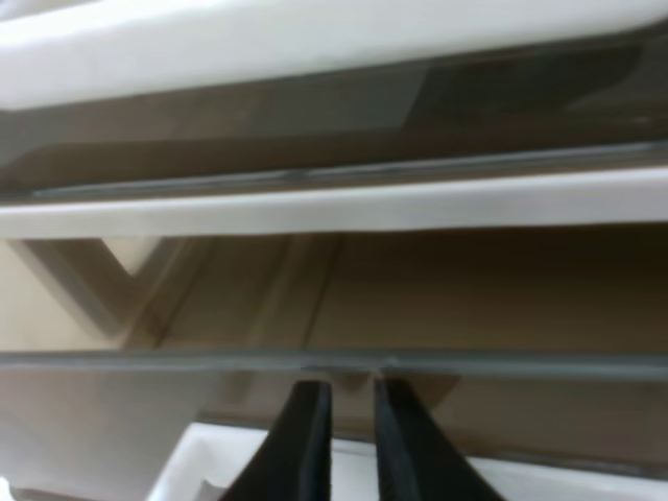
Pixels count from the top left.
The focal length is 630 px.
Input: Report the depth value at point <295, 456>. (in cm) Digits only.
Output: 8.7
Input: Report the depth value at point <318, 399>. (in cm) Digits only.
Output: 10.6
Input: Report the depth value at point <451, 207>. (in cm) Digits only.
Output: 11.8
